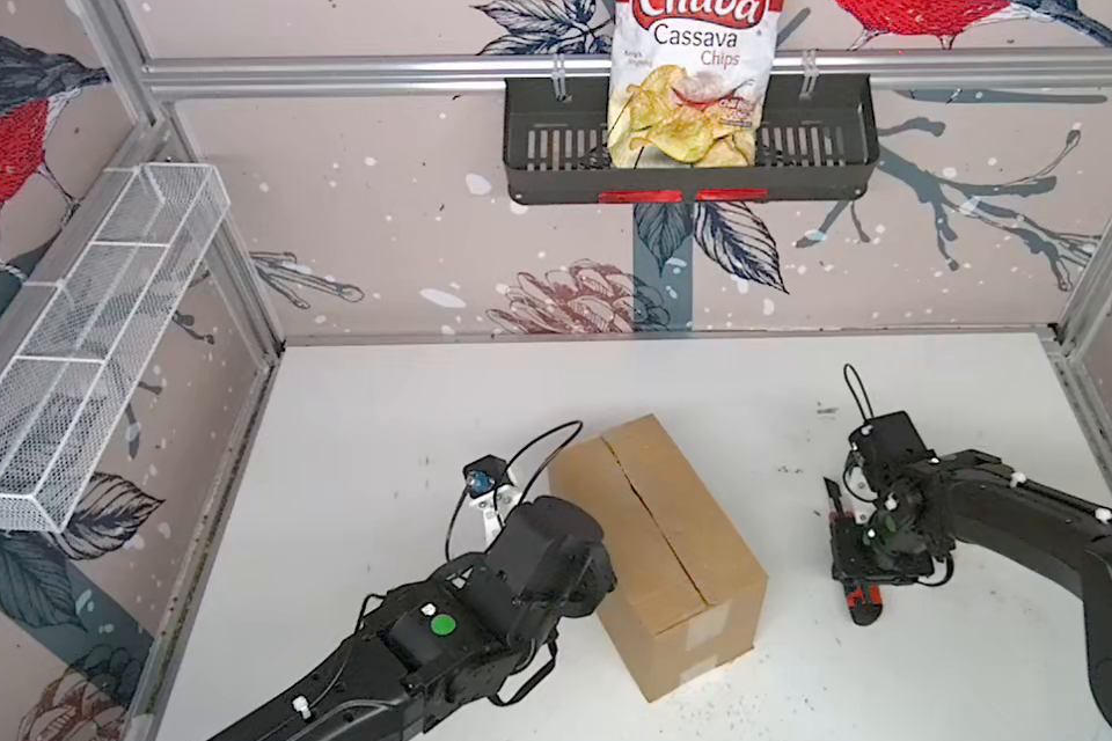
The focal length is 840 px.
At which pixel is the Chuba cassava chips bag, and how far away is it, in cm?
(671, 111), 89.0 cm
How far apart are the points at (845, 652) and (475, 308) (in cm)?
70.2
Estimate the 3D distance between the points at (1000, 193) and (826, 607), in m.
0.593
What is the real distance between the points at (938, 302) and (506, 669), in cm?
92.3
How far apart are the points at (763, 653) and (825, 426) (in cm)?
34.5
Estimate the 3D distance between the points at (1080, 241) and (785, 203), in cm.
42.2
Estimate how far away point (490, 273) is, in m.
1.208
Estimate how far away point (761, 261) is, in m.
1.197
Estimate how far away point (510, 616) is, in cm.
56.7
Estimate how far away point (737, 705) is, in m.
0.887
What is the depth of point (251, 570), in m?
0.998
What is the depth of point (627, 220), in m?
1.135
